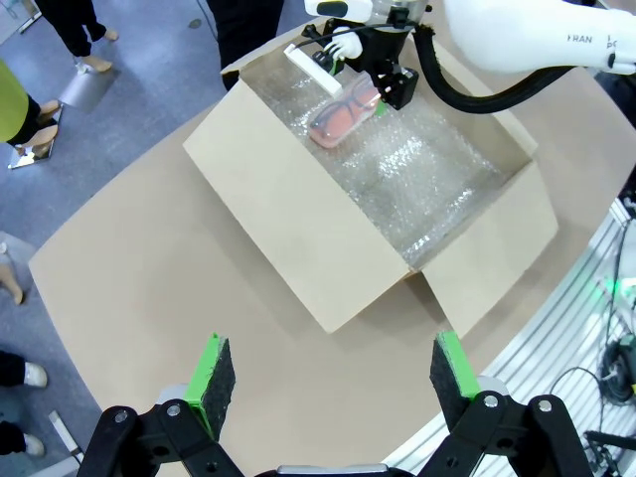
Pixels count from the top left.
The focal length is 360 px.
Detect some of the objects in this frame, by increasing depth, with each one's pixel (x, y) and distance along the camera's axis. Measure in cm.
1. cardboard box: [327, 250]; 42.9 cm
2. bubble wrap: [411, 172]; 52.9 cm

